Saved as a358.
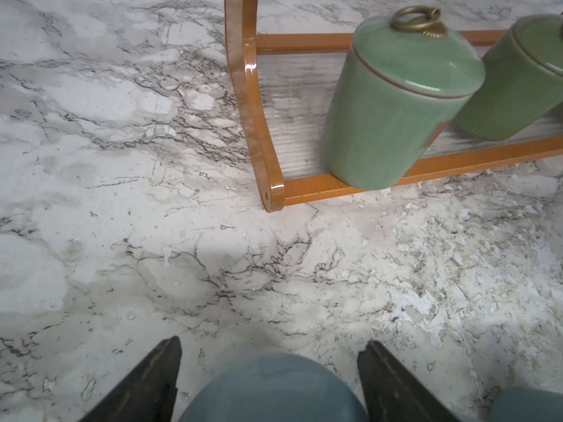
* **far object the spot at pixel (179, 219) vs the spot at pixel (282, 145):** the spot at pixel (282, 145)
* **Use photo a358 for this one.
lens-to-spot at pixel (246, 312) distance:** 17 cm
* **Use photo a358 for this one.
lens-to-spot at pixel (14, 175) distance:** 17 cm
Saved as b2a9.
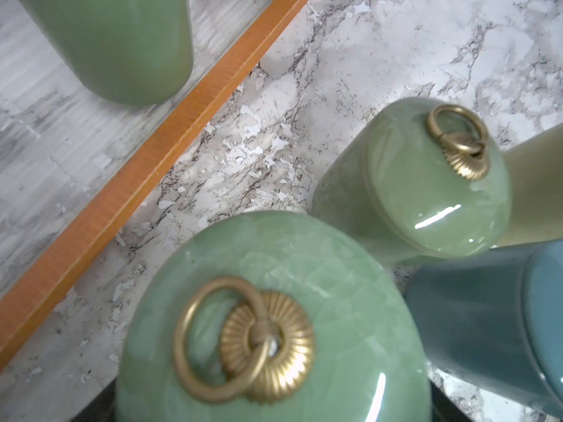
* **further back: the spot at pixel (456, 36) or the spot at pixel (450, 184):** the spot at pixel (456, 36)
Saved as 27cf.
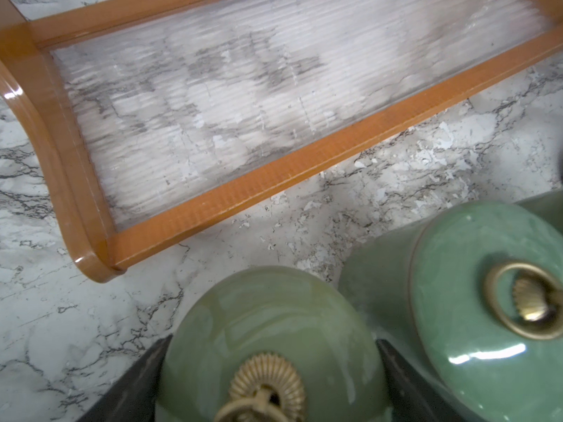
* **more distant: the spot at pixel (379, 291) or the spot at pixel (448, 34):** the spot at pixel (448, 34)
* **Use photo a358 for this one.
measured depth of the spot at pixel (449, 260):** 22 cm
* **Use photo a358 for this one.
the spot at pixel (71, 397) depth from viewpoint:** 13 cm
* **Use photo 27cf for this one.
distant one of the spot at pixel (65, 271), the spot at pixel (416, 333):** the spot at pixel (65, 271)
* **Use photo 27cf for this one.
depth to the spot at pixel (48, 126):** 13 cm
